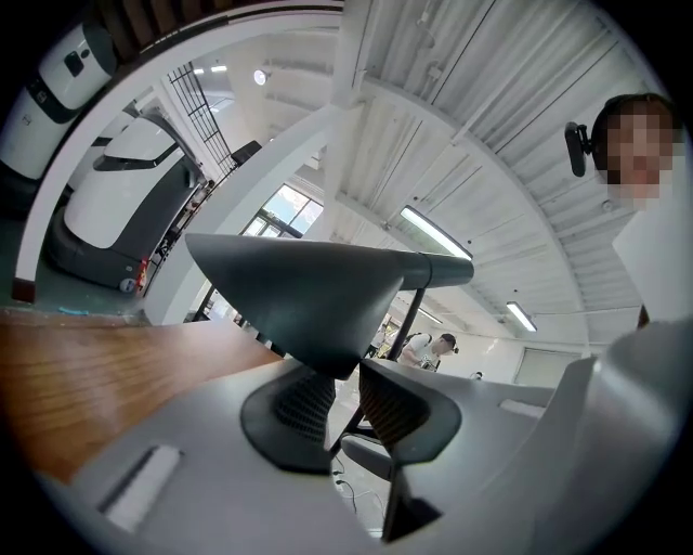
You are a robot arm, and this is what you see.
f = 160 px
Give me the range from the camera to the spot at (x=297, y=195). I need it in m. 6.90
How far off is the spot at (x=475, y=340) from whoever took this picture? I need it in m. 4.10
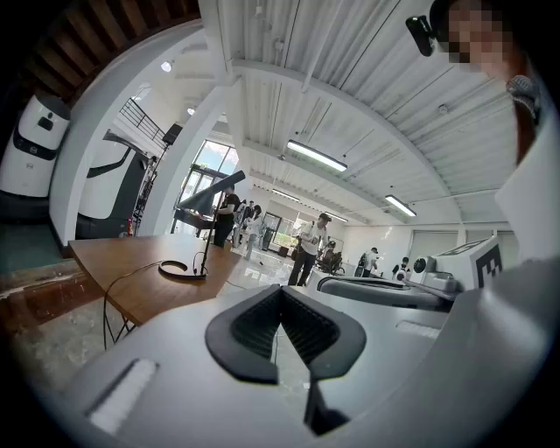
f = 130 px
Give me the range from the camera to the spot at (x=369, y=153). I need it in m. 1.97
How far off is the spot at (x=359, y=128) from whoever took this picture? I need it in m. 1.58
